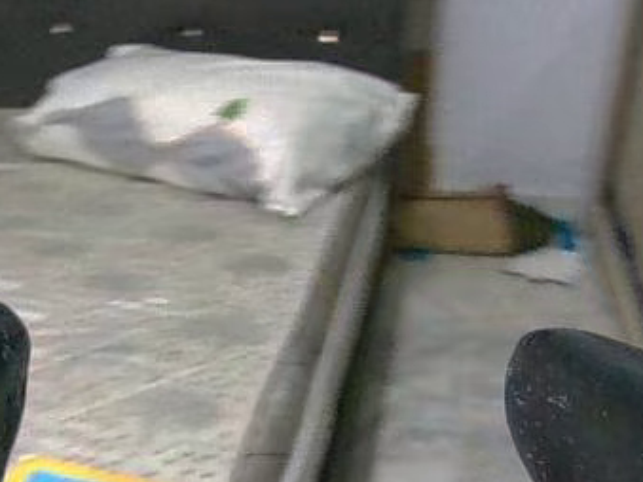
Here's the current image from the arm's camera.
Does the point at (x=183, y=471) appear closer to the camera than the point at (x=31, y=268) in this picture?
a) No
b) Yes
b) Yes
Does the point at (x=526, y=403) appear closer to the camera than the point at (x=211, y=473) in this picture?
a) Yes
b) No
a) Yes
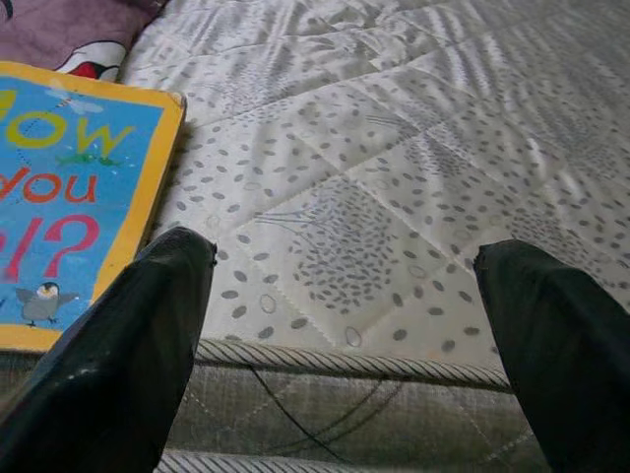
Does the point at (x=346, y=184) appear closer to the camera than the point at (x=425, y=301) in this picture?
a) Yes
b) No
b) No
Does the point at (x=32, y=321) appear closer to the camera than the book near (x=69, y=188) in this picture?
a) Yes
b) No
a) Yes
